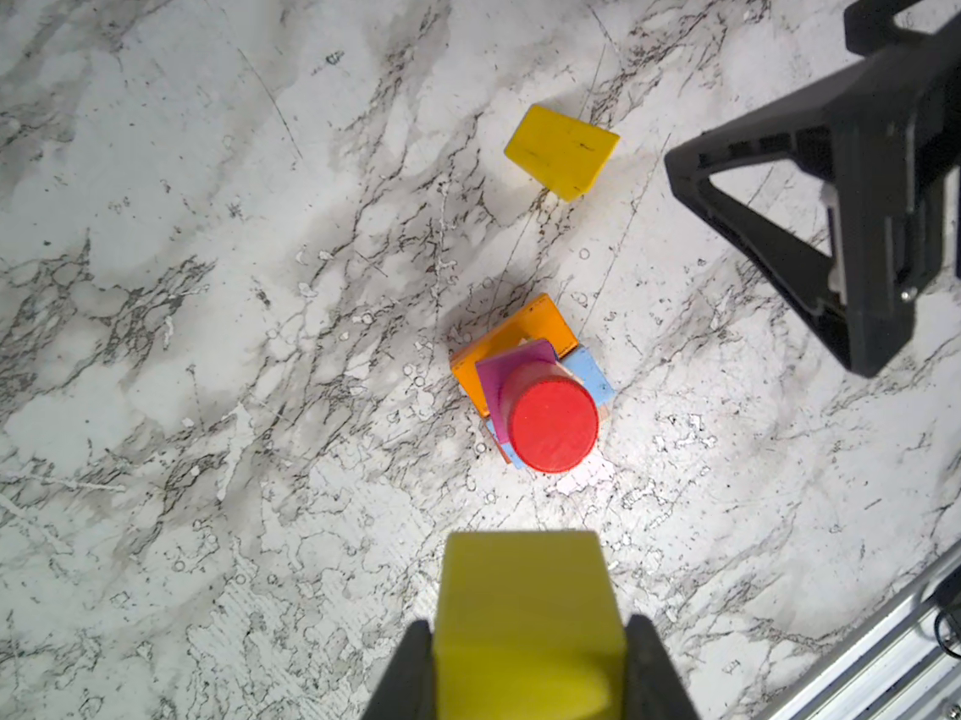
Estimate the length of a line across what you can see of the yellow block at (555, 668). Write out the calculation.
True size: about 2.8 cm
Edges: (436, 670), (624, 668)
Apparent size = sqrt((624 - 436)^2 + (670 - 668)^2) = 188 px
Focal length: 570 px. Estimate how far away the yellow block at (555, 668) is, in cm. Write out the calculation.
Depth = focal length * true size / apparent size = 570 * 2.8 / 188 = 8.5 cm
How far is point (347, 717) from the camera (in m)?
0.31
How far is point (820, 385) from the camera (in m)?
0.33
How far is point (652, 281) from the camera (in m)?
0.31
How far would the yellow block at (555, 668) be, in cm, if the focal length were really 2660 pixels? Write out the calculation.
Depth = focal length * true size / apparent size = 2660 * 2.8 / 188 = 39.6 cm
